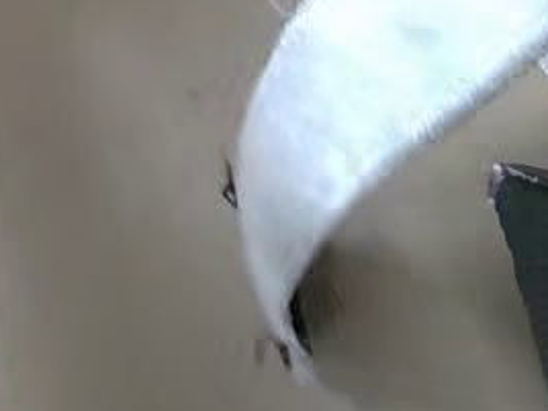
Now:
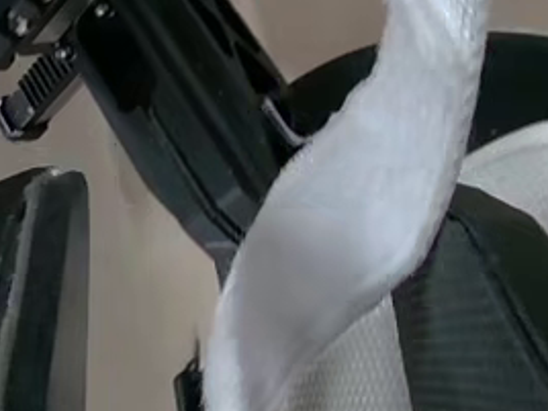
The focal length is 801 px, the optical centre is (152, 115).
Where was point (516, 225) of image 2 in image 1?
on the gripper
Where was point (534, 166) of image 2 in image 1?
out of view
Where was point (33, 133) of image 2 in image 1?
out of view
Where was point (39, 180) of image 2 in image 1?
on the gripper
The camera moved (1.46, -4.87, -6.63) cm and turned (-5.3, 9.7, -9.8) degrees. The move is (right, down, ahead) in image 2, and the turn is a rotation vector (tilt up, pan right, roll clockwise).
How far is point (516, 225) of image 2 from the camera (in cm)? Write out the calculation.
Same point in image 1: it moves with the camera, so can't triangulate
Depth by eye ≈ 7.5 cm
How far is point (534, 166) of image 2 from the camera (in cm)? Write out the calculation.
Same point in image 1: out of view, so can't triangulate
Depth by eye ≈ 11.3 cm
